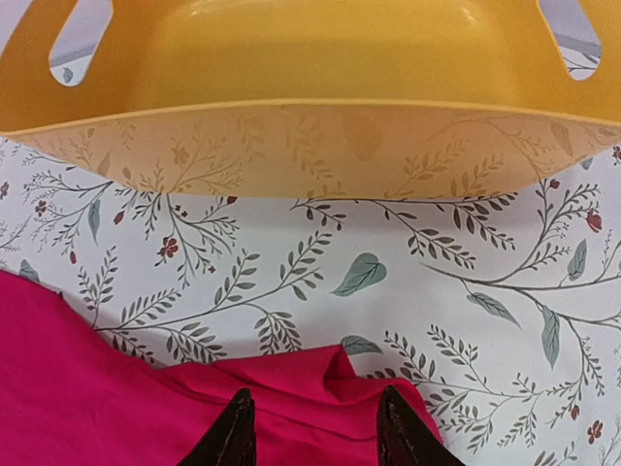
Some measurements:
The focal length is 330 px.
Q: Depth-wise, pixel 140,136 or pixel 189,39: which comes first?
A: Between pixel 140,136 and pixel 189,39, the one more in the foreground is pixel 140,136.
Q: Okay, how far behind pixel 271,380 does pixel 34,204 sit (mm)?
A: Subtracting the depth of pixel 271,380 from that of pixel 34,204 gives 59 mm.
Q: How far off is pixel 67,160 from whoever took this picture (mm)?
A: Pixel 67,160 is at a depth of 118 mm.
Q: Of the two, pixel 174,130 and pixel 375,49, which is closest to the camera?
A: For pixel 174,130 versus pixel 375,49, closer to the camera is pixel 174,130.
